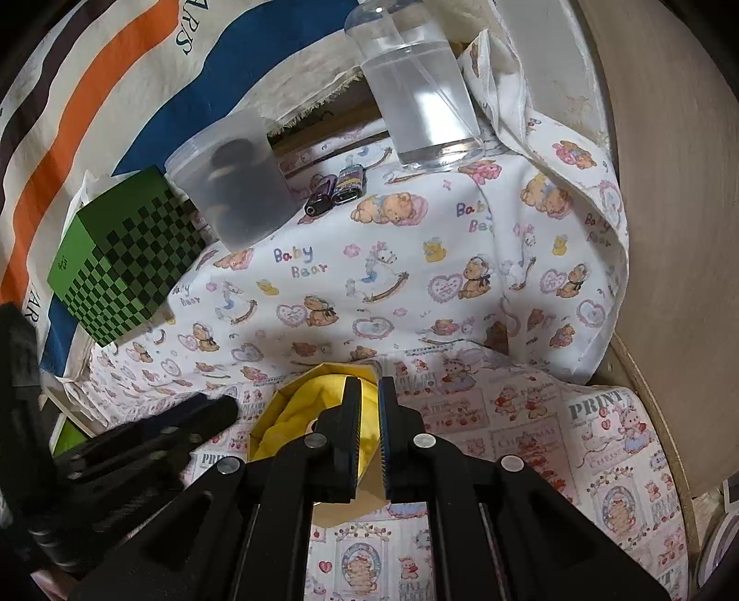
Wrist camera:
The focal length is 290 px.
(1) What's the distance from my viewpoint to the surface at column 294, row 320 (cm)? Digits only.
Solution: 24.5
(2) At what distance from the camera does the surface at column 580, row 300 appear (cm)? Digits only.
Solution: 21.7
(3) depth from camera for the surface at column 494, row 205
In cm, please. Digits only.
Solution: 15.9
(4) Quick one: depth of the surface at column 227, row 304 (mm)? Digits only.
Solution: 233
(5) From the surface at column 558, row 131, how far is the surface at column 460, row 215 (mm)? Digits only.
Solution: 115
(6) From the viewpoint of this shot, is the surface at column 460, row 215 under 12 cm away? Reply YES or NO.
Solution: NO
